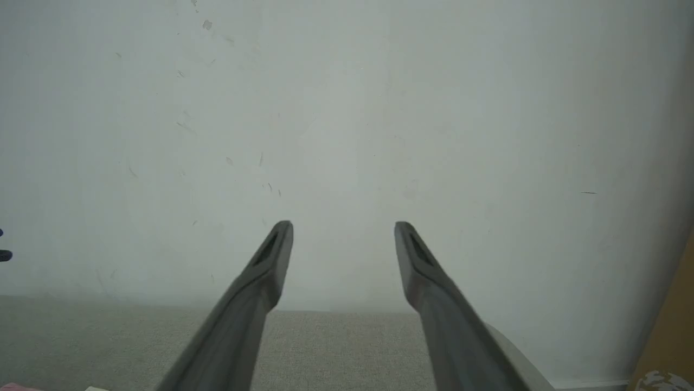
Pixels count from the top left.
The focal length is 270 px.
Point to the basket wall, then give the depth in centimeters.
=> No basket wall visible
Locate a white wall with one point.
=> (347,109)
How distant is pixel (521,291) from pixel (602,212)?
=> Roughly 23.7 cm
